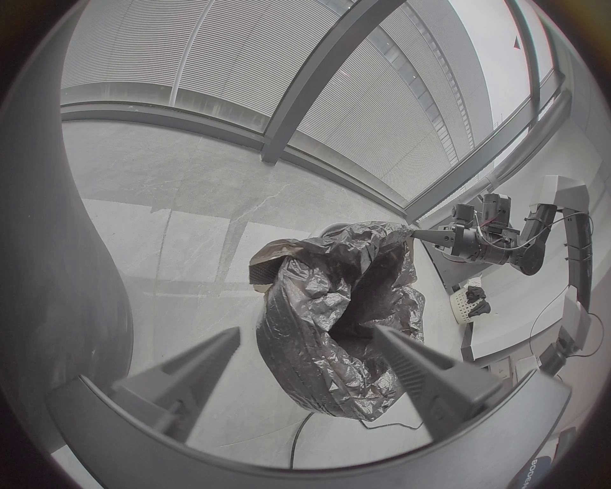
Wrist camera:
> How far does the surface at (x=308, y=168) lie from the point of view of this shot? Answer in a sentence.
Looking through the camera, the surface at (x=308, y=168) is about 80.0 centimeters away.
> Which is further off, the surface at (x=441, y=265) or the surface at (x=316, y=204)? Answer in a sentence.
Of the two, the surface at (x=441, y=265) and the surface at (x=316, y=204), the farther is the surface at (x=441, y=265).
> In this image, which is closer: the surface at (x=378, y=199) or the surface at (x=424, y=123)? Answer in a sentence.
Of the surface at (x=378, y=199) and the surface at (x=424, y=123), nearest the camera position is the surface at (x=424, y=123).
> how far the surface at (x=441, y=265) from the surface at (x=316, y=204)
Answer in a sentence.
The distance from the surface at (x=441, y=265) to the surface at (x=316, y=204) is 147.0 centimeters.
